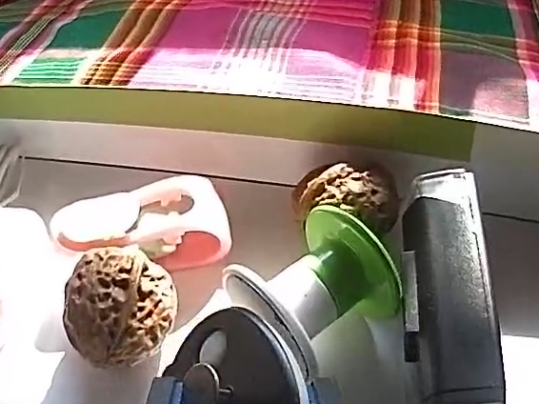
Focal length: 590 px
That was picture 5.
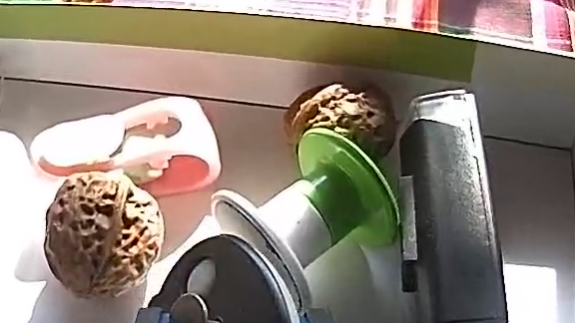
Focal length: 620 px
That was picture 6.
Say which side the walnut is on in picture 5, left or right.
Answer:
Left
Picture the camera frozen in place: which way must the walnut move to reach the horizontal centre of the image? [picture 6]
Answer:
Right
